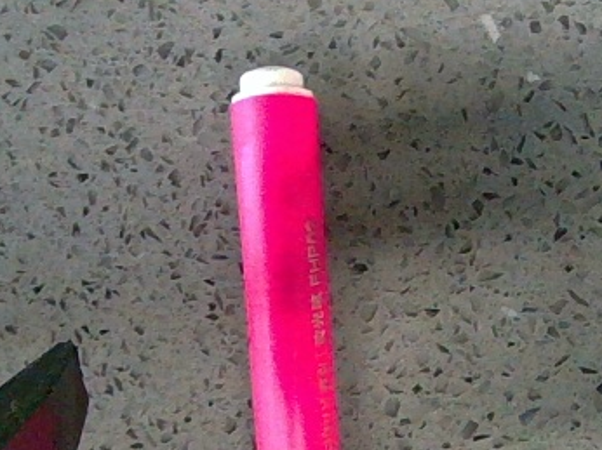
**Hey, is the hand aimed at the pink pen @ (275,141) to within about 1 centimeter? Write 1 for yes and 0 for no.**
0

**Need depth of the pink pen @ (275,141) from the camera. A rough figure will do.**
About 12 centimeters

